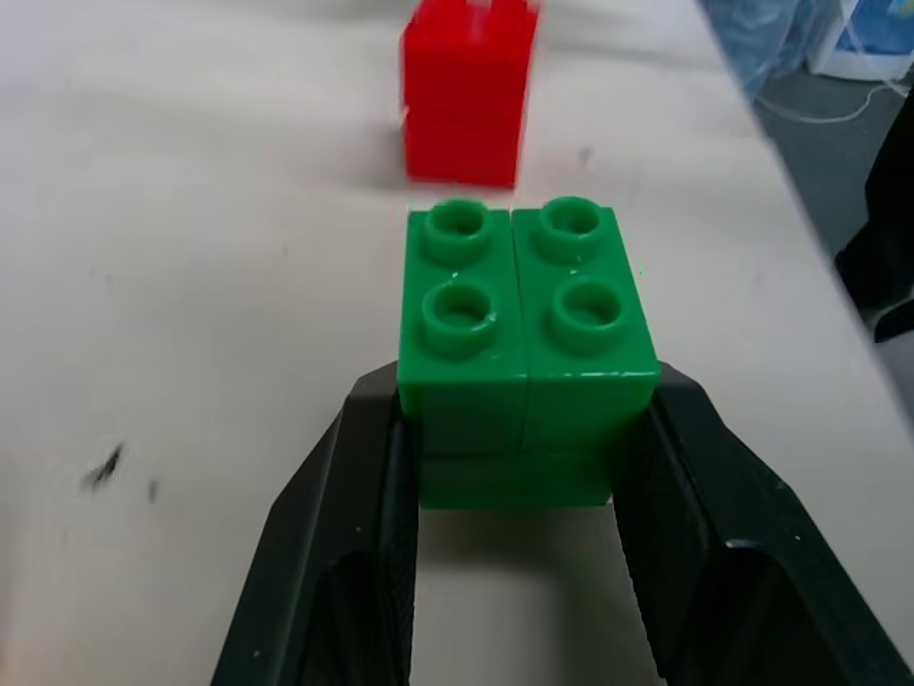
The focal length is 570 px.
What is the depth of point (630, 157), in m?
0.163
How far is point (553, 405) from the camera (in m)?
0.075
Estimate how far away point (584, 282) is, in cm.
7.6
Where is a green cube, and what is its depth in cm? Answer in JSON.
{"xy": [461, 375], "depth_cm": 7.2}
